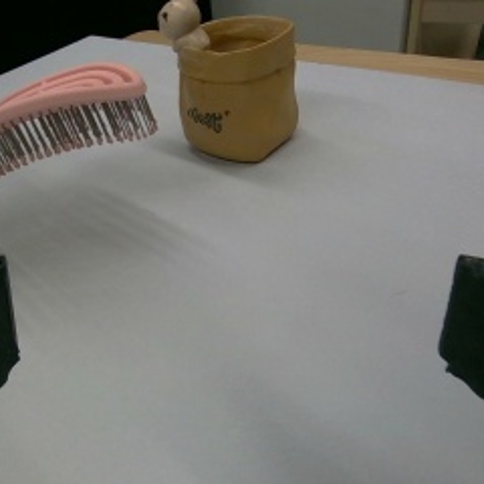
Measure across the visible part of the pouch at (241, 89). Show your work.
Physical span ≈ 7.4 cm
Endpoints: (181, 91), (294, 88)
Apparent span = √((294 - 181)² + (91 - 88)²) = 113 px
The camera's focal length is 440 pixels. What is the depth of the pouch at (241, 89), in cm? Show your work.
Distance = focal length × physical span / apparent span = 440 × 7.4 / 113 = 28.8 cm
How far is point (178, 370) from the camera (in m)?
0.188
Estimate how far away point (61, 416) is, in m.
0.181
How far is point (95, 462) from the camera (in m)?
0.163
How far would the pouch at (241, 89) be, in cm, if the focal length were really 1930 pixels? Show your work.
Distance = focal length × physical span / apparent span = 1930 × 7.4 / 113 = 126.4 cm
